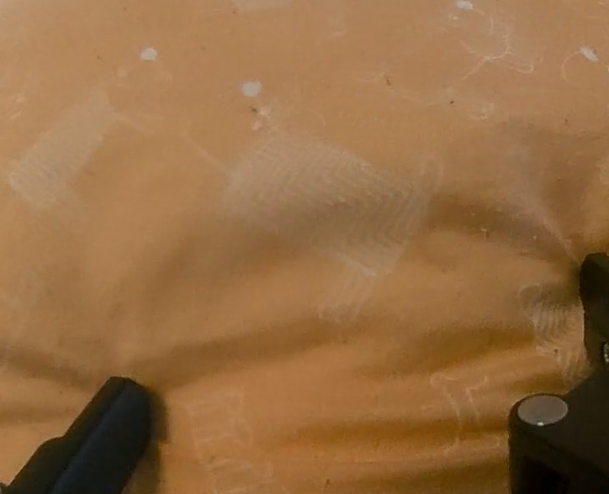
The point at <257, 106> nearer to the lens than the point at <256, 493>?
No.
What is the direct line distance between the point at <197, 41> and the point at <13, 194>? Answer in a sentence.
distance from the point at <197, 41> to the point at <13, 194> is roughly 2.7 in
What is the distance between the camera and the point at <105, 429>? Answer in a sentence.
The z-distance from the camera to the point at <105, 429> is 4.0 in.
